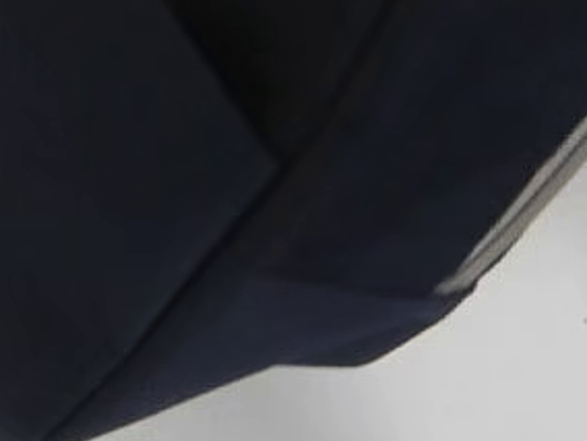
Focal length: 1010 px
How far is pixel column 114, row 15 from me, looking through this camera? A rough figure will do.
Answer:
19 centimeters.
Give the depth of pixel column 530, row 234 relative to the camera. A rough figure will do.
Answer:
42 centimeters.
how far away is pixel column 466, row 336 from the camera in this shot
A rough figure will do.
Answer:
40 centimeters.
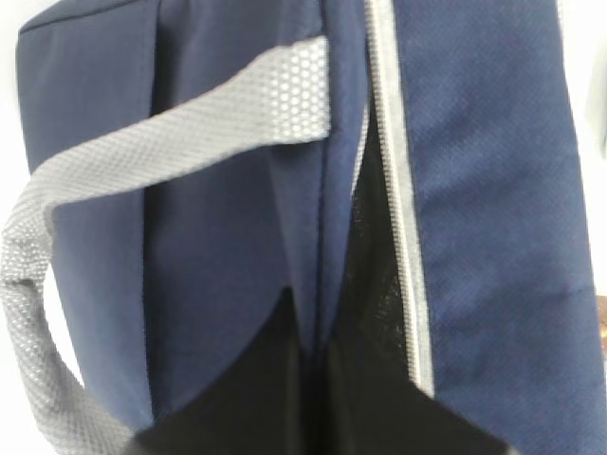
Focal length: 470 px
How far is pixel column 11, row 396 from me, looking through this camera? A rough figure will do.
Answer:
29 centimeters.
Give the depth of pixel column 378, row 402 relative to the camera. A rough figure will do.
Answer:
7 centimeters.
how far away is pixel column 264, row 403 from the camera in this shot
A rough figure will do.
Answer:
7 centimeters.
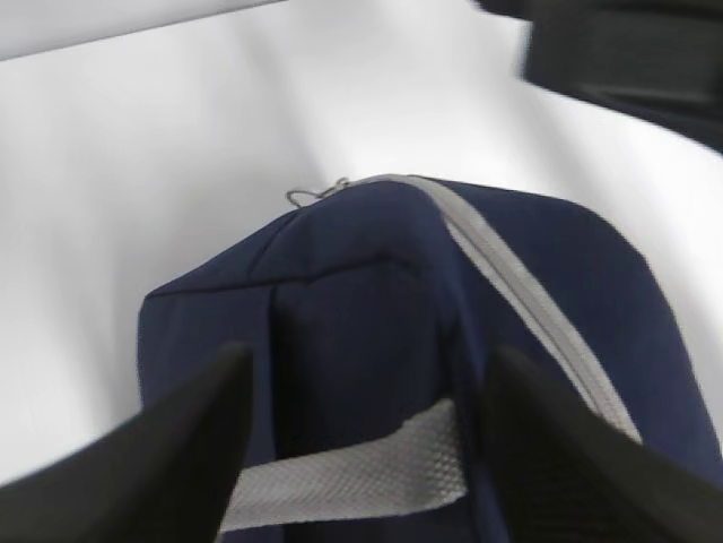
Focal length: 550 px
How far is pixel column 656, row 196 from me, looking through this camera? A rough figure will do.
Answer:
51 centimeters.
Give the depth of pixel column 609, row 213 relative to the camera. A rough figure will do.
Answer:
48 centimeters.
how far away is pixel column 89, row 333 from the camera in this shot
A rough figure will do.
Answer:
31 centimeters.
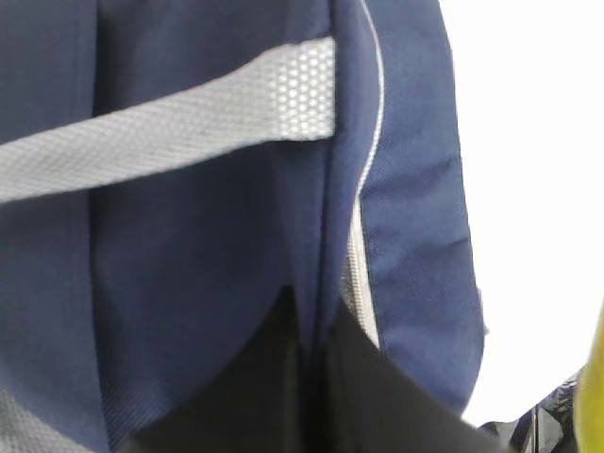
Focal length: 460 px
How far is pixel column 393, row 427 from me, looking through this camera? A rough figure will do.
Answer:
6 centimeters.
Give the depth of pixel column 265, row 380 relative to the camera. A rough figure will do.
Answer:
7 centimeters.
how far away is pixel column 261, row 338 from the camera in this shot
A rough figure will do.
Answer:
9 centimeters.
